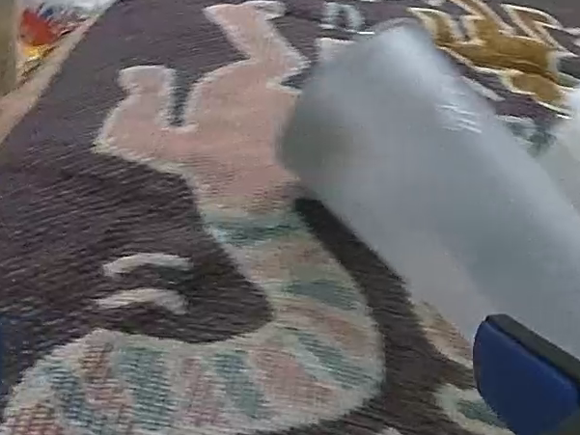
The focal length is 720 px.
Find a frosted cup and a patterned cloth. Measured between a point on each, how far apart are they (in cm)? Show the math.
Frosted cup: pixel (385, 138), depth ≈ 25.2 cm
Patterned cloth: pixel (213, 351), depth ≈ 24.0 cm
Gap across the image ≈ 9.5 cm
Depth gap = 25.2 − 24.0 = 1.2 cm
Total distance = √(gap across the image² + depth gap²) = √(9.5² + 1.2²) = 9.6 cm
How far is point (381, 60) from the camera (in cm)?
25.8
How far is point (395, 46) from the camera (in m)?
0.261
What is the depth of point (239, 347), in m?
0.242
